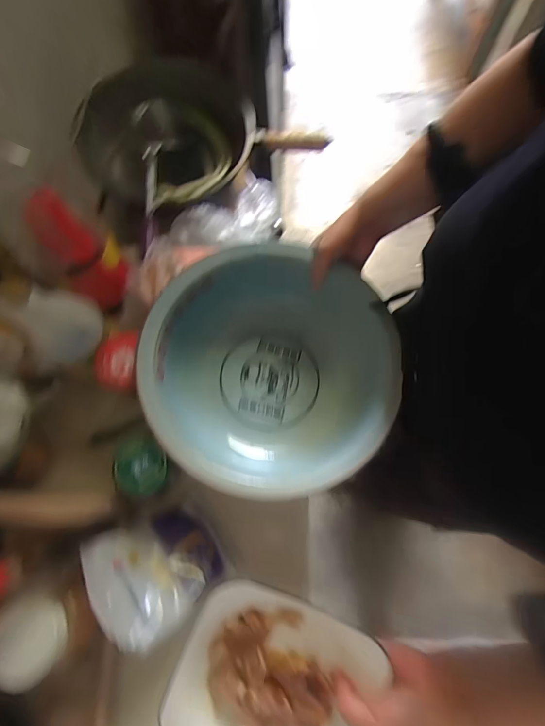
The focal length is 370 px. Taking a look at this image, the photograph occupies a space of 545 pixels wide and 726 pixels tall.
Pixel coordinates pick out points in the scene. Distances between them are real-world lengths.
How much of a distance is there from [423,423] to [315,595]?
0.83 meters

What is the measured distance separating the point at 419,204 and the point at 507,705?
0.46 m

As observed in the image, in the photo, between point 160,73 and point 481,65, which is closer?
point 160,73

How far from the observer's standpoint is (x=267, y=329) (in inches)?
20.15

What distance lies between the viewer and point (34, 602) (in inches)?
14.41

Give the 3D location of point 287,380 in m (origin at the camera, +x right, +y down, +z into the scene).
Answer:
(0.022, 0.025, 0.522)

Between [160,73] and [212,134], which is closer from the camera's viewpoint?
[160,73]

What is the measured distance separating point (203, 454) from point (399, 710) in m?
0.28

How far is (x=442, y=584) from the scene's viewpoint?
1.01 m

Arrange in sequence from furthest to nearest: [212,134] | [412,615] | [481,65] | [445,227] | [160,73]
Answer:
[481,65], [412,615], [212,134], [160,73], [445,227]

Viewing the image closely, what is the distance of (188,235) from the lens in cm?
62.8

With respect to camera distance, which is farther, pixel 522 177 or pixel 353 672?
pixel 353 672

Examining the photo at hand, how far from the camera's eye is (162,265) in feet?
1.71

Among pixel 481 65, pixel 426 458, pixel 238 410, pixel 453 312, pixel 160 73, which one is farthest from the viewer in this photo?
pixel 481 65

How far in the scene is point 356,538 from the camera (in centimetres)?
106.6

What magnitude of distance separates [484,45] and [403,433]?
1.29 m

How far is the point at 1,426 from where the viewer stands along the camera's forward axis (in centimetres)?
37.1

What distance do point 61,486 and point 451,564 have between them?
1.02 meters

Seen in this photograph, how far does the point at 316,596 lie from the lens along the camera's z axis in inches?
40.31

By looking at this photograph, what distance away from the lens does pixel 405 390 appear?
1.383ft

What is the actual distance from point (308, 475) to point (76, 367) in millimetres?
315

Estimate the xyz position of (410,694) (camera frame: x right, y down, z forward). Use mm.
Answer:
(113, 271, 301)

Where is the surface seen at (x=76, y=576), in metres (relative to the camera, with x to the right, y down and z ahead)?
(-0.210, 0.228, 0.394)
